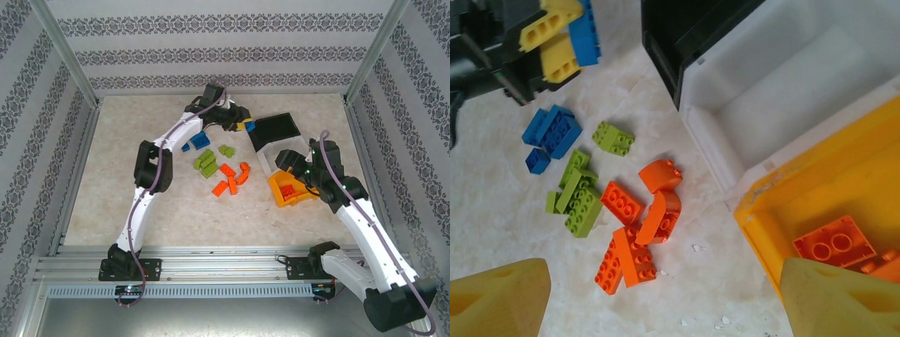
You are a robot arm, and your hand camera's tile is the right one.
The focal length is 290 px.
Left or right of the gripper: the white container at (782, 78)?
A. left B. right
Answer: B
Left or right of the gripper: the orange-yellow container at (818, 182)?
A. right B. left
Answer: A
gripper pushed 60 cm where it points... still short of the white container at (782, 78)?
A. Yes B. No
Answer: B
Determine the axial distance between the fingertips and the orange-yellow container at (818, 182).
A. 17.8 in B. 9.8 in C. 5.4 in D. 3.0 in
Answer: C
